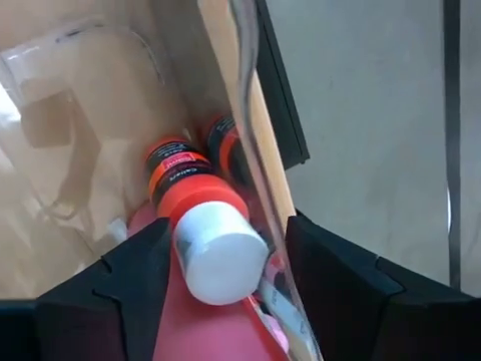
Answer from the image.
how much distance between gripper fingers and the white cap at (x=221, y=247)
0.015 m

